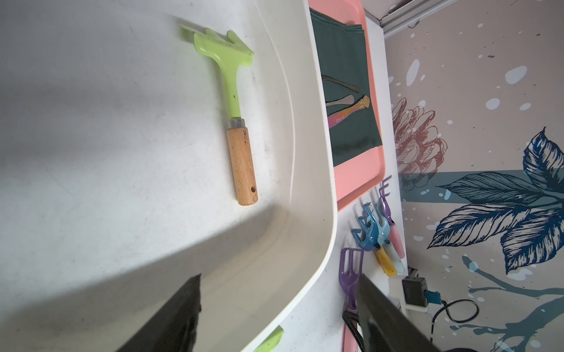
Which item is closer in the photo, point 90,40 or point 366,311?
point 366,311

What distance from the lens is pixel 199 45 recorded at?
17.8cm

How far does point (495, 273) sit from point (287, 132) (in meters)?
0.690

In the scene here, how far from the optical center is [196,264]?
0.196m

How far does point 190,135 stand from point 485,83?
2.197 feet

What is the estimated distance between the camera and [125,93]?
0.164m

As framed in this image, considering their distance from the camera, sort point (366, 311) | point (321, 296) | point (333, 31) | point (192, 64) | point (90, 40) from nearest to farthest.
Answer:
point (366, 311), point (90, 40), point (192, 64), point (321, 296), point (333, 31)

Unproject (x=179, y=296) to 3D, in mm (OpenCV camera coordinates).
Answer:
(-40, 47, 79)

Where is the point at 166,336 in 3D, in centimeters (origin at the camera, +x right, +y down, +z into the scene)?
(-3.8, 5.2, 6.6)

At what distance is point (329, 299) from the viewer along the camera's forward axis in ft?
1.112

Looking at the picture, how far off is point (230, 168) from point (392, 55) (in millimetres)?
648

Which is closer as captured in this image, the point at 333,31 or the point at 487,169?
the point at 333,31

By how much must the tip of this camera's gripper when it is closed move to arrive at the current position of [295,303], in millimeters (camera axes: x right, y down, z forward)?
(15, 59, 81)

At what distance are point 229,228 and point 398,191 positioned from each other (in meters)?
0.533

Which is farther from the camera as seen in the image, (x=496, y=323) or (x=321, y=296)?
(x=496, y=323)

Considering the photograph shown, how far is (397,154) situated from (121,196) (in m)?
0.709

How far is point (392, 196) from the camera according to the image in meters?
0.540

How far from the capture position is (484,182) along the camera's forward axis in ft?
1.657

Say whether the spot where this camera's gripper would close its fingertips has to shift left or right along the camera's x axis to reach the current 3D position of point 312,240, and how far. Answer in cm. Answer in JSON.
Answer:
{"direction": "right", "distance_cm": 3.8}

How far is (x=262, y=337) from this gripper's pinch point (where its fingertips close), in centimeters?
8.9

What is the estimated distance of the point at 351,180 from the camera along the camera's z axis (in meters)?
0.399

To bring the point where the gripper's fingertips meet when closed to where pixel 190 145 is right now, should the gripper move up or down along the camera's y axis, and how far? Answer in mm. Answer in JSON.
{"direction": "up", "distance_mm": 75}

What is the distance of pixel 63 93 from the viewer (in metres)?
0.140

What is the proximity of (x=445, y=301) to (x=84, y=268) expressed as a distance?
2.853 feet

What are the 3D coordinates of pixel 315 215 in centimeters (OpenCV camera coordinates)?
(4.3, 4.8, 23.4)

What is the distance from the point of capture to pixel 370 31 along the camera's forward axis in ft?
1.609

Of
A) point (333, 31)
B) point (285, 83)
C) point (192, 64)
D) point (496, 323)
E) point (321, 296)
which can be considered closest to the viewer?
point (192, 64)
